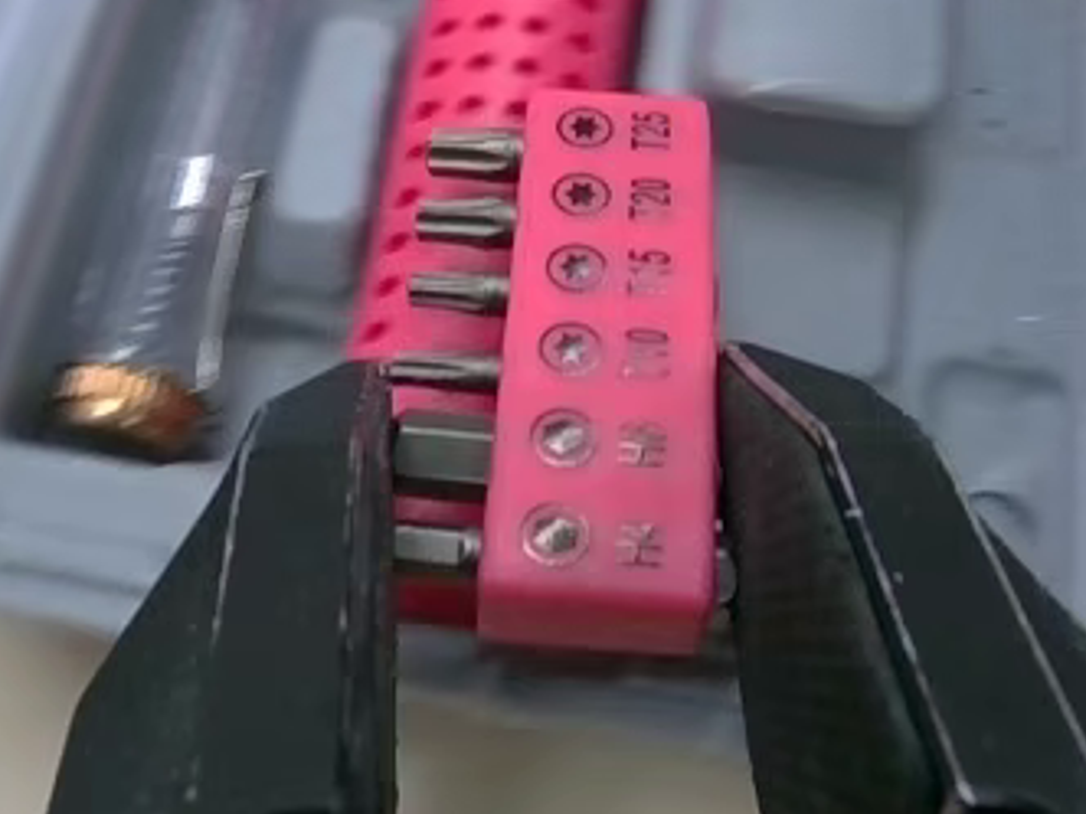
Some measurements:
What distance separates the pink plastic bit holder seen at (x=564, y=315) from the camera?
Answer: 9.8 centimeters
Any idea how wide the pink plastic bit holder seen at (x=564, y=315) is?
Answer: 1.6 centimeters
